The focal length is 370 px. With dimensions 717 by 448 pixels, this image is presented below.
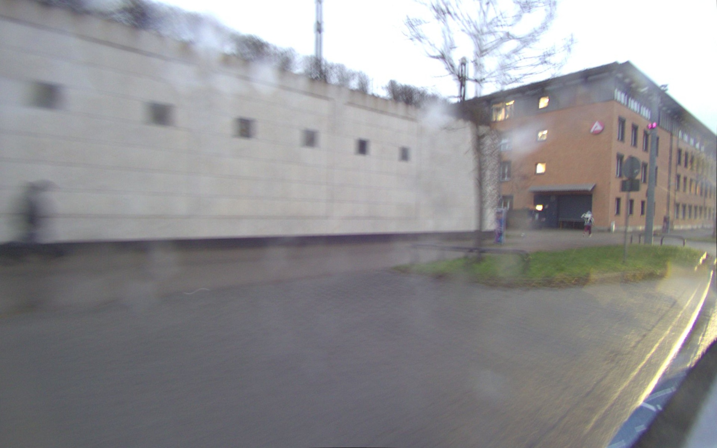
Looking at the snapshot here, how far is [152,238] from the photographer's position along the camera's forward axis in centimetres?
1011

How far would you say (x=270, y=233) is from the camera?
12242 mm

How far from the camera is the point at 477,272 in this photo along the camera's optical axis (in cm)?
784

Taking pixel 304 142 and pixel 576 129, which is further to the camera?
pixel 576 129

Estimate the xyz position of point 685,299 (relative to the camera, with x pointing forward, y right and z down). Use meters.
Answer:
(6.92, 6.18, 1.43)

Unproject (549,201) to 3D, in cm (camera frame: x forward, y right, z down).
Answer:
(3590, 1901, -175)

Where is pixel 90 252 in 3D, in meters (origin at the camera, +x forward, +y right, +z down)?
(9.06, -6.42, 0.76)

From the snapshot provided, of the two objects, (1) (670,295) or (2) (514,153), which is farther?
(2) (514,153)

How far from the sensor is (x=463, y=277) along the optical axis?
24.3ft

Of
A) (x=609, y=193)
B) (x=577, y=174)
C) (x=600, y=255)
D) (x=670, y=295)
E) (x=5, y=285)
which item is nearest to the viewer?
(x=5, y=285)

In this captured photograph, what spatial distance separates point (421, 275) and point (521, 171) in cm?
3457

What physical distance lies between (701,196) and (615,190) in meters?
34.6

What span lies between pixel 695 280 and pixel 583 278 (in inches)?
131

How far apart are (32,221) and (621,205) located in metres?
40.5

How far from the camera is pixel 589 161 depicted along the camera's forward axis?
109ft

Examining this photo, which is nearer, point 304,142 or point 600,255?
point 600,255

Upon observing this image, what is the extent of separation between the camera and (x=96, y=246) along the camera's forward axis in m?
9.32

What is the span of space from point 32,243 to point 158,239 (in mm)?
3040

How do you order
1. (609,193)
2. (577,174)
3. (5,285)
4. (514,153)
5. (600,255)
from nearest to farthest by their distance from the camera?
(5,285), (600,255), (609,193), (577,174), (514,153)

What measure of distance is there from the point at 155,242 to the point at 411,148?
10.7 meters

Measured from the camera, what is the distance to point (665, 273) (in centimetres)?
948

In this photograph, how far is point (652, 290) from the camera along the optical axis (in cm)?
761

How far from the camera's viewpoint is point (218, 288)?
11196 mm
